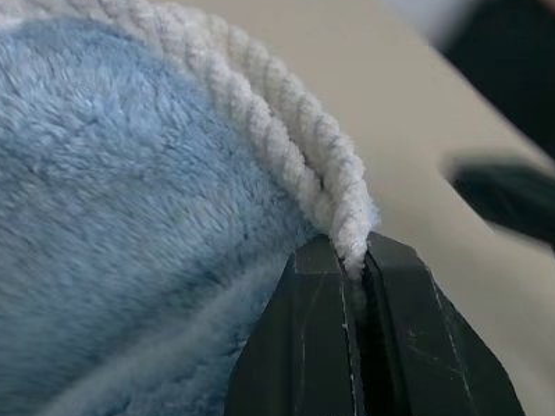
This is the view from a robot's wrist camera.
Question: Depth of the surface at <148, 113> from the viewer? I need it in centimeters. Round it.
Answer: 10

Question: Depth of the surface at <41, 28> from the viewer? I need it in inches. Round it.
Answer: 4

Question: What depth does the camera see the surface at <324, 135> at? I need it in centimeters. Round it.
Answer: 10

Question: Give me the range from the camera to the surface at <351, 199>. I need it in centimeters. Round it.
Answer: 9

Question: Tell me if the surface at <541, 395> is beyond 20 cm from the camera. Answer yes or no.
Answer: Yes

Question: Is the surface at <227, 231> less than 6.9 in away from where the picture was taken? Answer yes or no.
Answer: Yes

